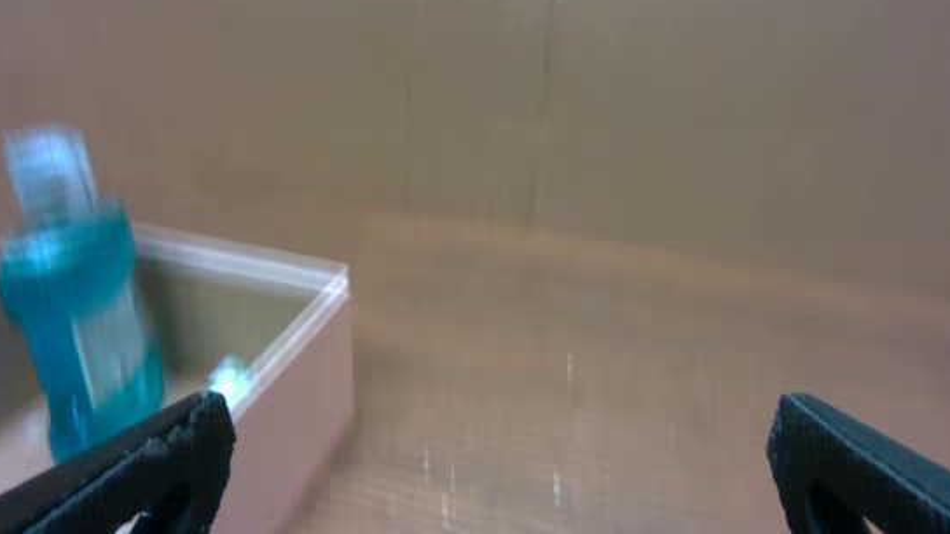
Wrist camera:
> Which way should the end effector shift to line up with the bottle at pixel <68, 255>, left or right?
Left
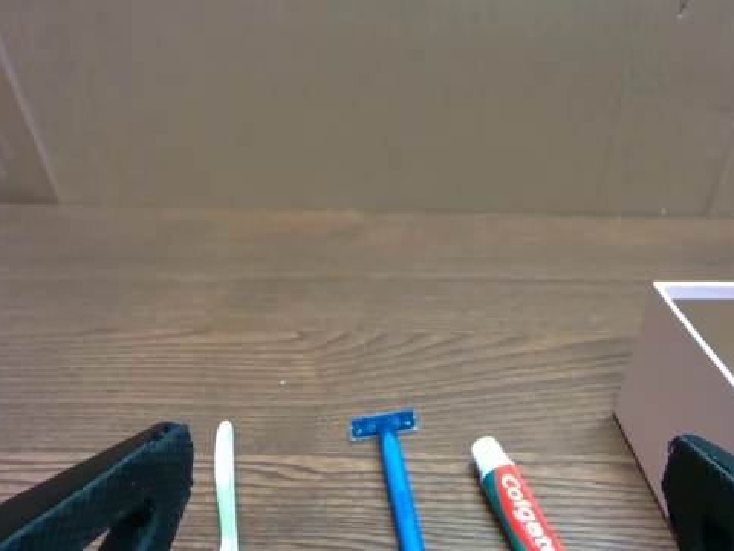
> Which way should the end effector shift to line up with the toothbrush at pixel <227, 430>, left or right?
Left
